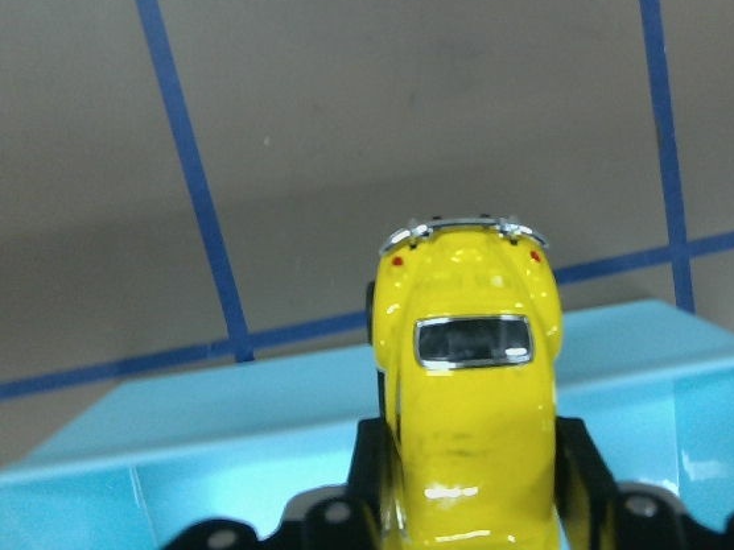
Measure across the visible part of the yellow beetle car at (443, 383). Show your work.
Real size ≈ 4.1 cm
Edges: (380, 383), (553, 383)
Apparent size = 553 − 380 = 173 px
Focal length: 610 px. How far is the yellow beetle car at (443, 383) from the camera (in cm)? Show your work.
Depth = focal length × real size / apparent size = 610 × 4.1 / 173 = 14.5 cm
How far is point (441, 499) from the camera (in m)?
0.11
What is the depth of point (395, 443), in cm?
14.6
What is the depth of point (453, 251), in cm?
14.9
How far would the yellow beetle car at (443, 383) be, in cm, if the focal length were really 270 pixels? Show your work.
Depth = focal length × real size / apparent size = 270 × 4.1 / 173 = 6.4 cm
